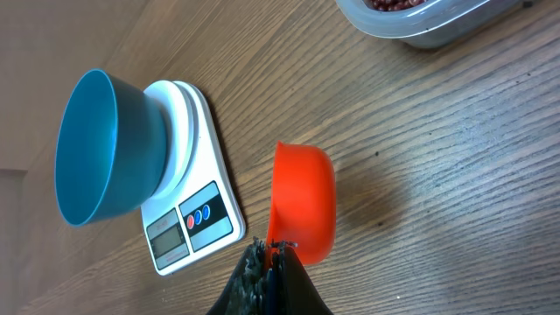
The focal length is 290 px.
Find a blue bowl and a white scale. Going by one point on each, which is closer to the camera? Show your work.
Blue bowl: at (117, 160), depth ~ 25.3 cm
White scale: at (191, 213), depth ~ 30.5 cm
Comparison: 25.3 < 30.5
Answer: blue bowl
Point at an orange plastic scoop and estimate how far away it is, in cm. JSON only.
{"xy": [302, 224], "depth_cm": 12.4}
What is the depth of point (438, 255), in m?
0.18
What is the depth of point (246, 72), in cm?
30.8
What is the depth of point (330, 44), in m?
0.25
